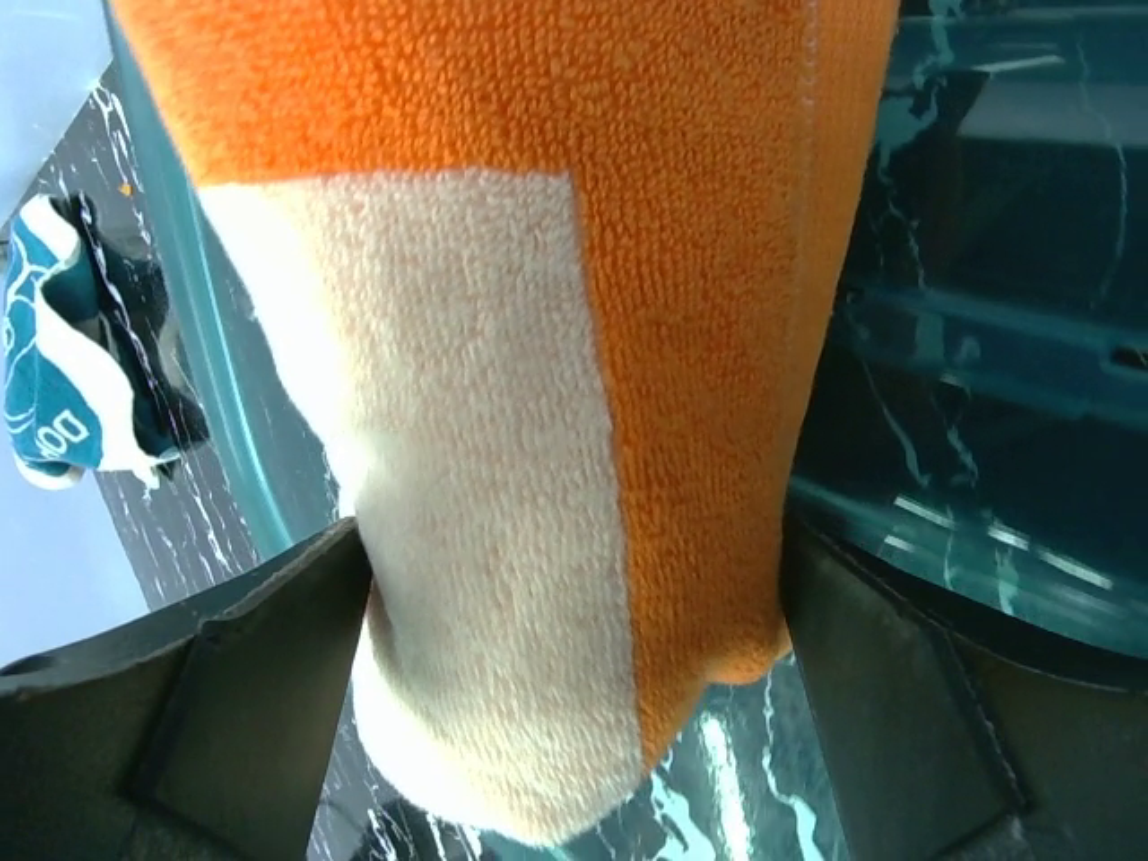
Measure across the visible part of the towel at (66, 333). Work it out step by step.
Actual size ≈ 21.0 cm
Edge pixels: (34, 195), (99, 469)
Apparent size = √((99 − 34)² + (469 − 195)²) = 282 px
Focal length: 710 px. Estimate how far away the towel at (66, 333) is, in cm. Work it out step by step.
Depth = focal length × actual size ÷ apparent size = 710 × 21.0 ÷ 282 = 52.9 cm
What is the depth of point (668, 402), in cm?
10.2
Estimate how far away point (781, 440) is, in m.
0.115
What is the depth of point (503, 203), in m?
0.087
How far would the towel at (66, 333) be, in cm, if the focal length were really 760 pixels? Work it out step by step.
Depth = focal length × actual size ÷ apparent size = 760 × 21.0 ÷ 282 = 56.6 cm
